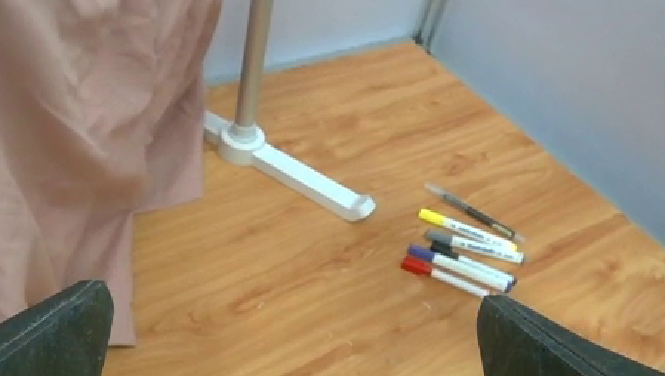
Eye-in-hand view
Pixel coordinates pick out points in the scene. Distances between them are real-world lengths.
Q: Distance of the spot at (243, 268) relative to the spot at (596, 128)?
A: The straight-line distance between the spot at (596, 128) and the spot at (243, 268) is 58.0 cm.
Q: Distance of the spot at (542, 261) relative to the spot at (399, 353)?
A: The straight-line distance between the spot at (399, 353) and the spot at (542, 261) is 24.5 cm.
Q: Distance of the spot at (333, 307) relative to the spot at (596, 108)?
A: The straight-line distance between the spot at (596, 108) and the spot at (333, 307) is 52.8 cm.
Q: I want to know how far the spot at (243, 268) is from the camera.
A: The camera sees the spot at (243, 268) at a depth of 67.1 cm.
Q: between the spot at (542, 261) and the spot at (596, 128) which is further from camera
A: In terms of distance to the camera, between the spot at (542, 261) and the spot at (596, 128) the larger belongs to the spot at (596, 128).
